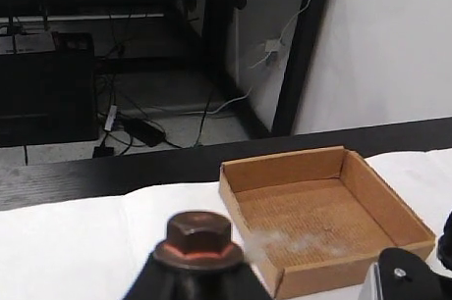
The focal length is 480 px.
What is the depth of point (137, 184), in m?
0.547
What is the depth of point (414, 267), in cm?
22.5
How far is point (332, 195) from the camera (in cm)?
54.5
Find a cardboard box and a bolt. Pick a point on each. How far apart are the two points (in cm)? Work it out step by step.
Cardboard box: at (351, 272), depth ~ 42.9 cm
Bolt: at (203, 232), depth ~ 10.8 cm
Offset in the image plane ~ 16.6 cm
Depth offset = 42.9 - 10.8 = 32.1 cm
Distance = sqrt(offset in the image plane**2 + depth offset**2) = sqrt(16.6**2 + 32.1**2) = 36.1 cm
